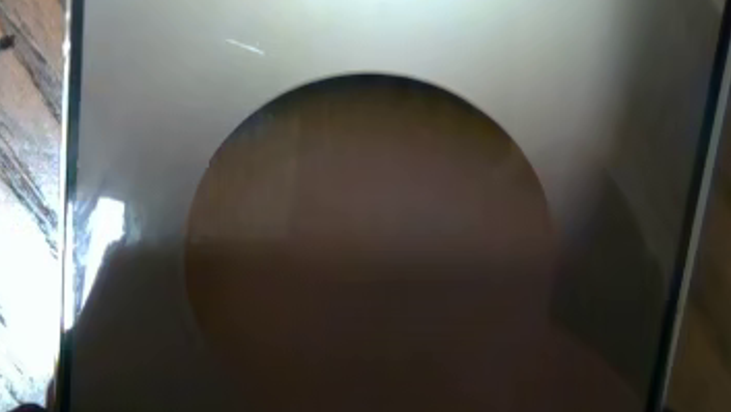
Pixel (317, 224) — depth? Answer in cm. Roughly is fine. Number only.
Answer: 9
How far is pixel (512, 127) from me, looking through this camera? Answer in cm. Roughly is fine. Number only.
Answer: 8
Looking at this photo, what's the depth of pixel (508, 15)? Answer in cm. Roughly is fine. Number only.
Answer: 8
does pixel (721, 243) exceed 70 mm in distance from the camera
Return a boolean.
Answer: True
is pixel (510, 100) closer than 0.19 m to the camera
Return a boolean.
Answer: True
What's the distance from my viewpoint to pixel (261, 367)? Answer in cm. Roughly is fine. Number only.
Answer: 9
